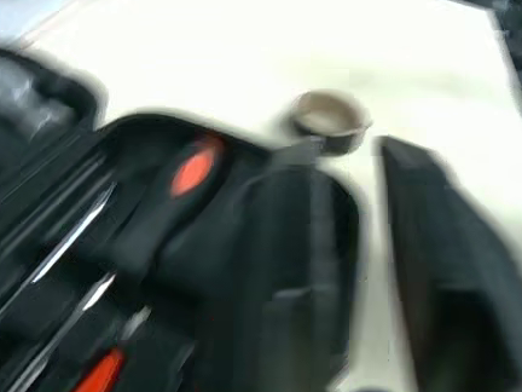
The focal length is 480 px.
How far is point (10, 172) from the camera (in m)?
0.197
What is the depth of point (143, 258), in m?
0.186
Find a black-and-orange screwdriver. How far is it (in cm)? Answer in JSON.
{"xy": [183, 186], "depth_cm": 21.9}
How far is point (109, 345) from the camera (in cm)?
15.9
